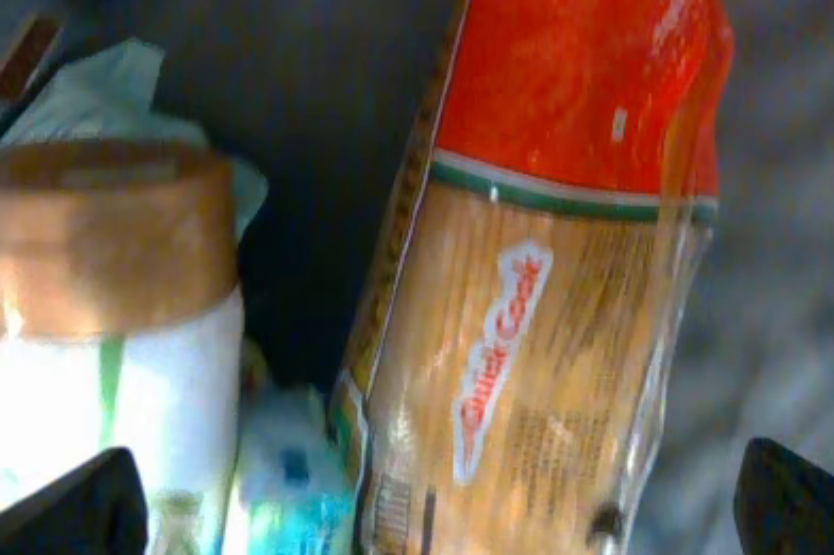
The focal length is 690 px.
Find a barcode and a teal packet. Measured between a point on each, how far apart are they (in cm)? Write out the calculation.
Barcode: pixel (396, 515), depth: about 13.8 cm
Teal packet: pixel (284, 526), depth: about 13.1 cm
Offset in the image plane: about 2.1 cm
Depth offset = 13.8 - 13.1 = 0.7 cm
Straight-line distance = sqrt(offset in the image plane^2 + depth offset^2) = sqrt(2.1^2 + 0.7^2) = 2.2 cm
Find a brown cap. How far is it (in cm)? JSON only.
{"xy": [103, 324], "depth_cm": 11.6}
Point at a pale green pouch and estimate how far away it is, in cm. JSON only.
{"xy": [111, 98], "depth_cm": 18.0}
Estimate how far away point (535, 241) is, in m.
0.128
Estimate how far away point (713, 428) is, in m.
0.188
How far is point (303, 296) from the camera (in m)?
0.200
